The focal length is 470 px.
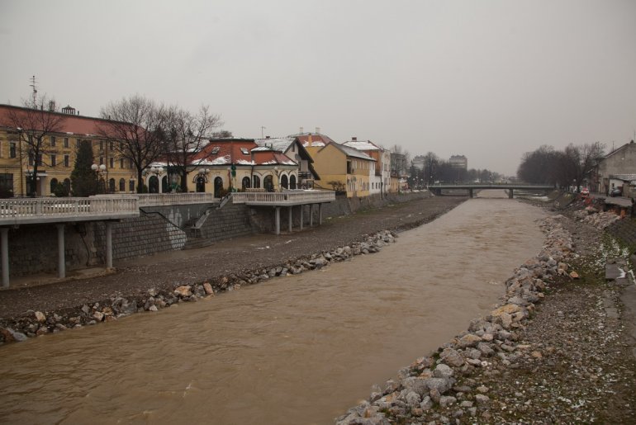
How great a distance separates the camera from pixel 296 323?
15.1 m

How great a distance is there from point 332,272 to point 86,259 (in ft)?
37.6

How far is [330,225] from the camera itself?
43.0 m

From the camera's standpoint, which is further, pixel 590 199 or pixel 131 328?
pixel 590 199

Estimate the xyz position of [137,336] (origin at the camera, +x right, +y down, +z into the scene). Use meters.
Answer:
(-5.30, 3.64, 13.77)

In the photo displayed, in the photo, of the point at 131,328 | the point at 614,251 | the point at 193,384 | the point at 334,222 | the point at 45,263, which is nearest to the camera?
the point at 193,384

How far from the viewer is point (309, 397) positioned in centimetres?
1016

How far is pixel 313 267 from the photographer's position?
2409cm

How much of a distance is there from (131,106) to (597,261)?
35313 mm

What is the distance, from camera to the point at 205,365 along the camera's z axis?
11.8 metres

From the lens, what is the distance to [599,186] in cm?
7881

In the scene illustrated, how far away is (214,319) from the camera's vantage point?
15438 millimetres

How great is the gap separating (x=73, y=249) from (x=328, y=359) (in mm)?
14347

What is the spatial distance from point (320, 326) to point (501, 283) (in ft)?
31.9

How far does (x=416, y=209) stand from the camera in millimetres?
69125

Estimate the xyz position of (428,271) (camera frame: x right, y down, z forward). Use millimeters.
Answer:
(5485, 2958, 23312)

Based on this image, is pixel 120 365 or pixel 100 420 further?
pixel 120 365

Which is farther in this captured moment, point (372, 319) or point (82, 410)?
point (372, 319)

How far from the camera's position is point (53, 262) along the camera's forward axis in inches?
789

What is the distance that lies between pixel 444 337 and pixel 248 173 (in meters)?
30.5

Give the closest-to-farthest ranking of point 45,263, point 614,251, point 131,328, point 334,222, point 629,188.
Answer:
point 131,328 < point 45,263 < point 614,251 < point 334,222 < point 629,188

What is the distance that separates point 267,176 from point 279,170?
1.25 metres

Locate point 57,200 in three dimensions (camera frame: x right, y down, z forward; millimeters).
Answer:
(-10425, -496, 18750)
